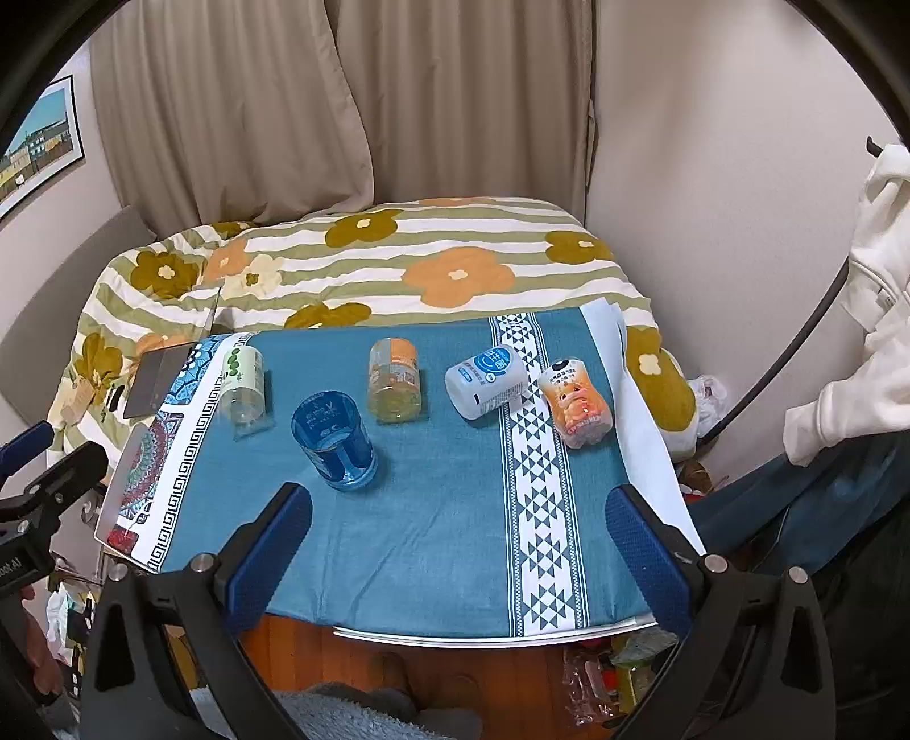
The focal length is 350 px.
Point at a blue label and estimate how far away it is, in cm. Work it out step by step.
Position in the image: (494, 361)
Endpoints: (474, 361), (509, 361)
Size in the image = 509 - 474 = 35 px
Actual size ≈ 3.8 cm
Distance = focal length · actual size / size in the image = 350 · 3.8 / 35 = 38.0 cm
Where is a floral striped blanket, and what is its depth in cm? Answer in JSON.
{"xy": [441, 258], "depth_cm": 95.0}
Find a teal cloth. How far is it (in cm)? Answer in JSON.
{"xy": [412, 553], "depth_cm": 29.6}
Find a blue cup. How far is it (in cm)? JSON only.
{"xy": [327, 425], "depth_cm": 33.2}
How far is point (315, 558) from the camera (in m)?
0.29
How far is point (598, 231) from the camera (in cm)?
124.5
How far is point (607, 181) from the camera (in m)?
1.07
